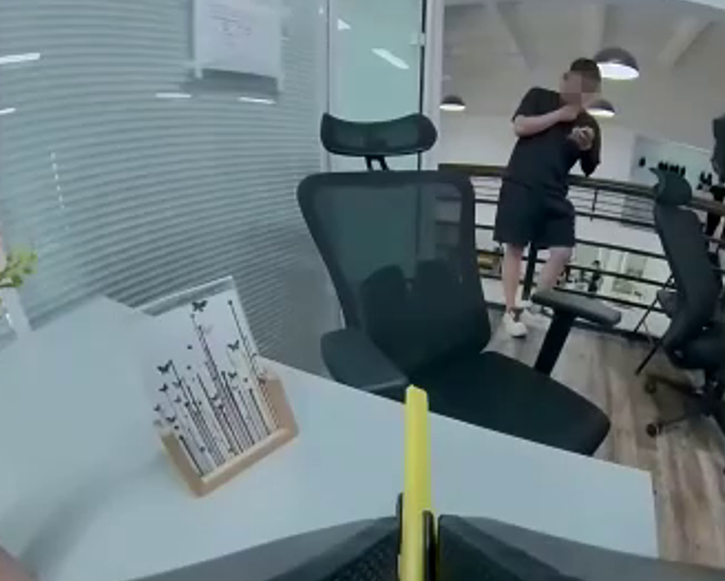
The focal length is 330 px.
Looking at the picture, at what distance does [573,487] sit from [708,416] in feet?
5.009

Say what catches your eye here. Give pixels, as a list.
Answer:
- knife [414, 471]

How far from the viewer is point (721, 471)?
2.377 ft

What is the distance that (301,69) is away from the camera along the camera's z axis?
44.99 inches

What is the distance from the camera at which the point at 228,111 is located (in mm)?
960

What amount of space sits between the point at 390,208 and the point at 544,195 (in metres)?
1.250

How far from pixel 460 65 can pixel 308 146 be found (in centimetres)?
490.3

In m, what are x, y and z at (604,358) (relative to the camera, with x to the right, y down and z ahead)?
(1.370, 0.354, 1.567)

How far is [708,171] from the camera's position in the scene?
155.12 inches

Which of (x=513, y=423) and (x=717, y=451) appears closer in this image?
(x=513, y=423)

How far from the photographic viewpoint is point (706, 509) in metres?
0.617

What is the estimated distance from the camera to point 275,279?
4.055 feet

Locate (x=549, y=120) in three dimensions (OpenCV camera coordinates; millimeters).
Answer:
(976, -980, 1609)

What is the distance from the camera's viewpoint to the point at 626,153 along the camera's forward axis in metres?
4.737

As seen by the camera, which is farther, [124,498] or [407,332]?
[407,332]

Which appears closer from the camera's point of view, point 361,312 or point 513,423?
point 513,423

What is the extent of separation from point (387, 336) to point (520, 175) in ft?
4.730

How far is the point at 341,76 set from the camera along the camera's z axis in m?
1.335
